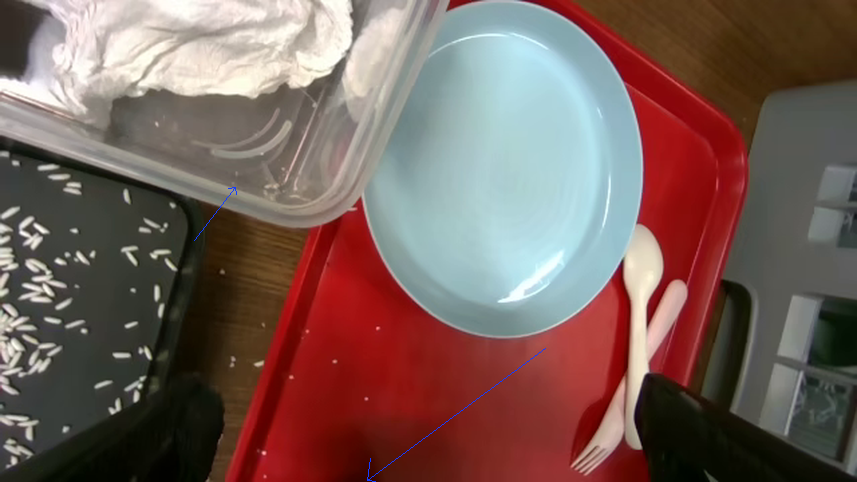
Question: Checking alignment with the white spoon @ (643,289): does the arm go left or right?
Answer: right

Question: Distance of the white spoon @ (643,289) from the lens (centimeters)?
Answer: 30.2 cm

